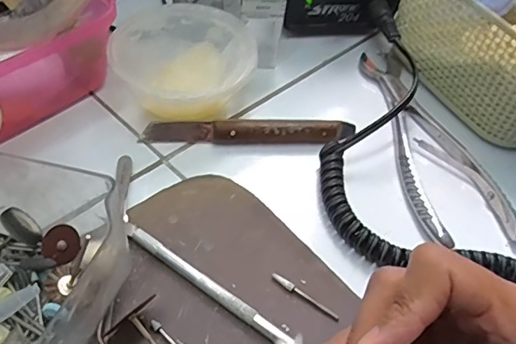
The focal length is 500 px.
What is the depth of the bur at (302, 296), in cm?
28.2
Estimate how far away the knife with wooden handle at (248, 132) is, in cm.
35.2
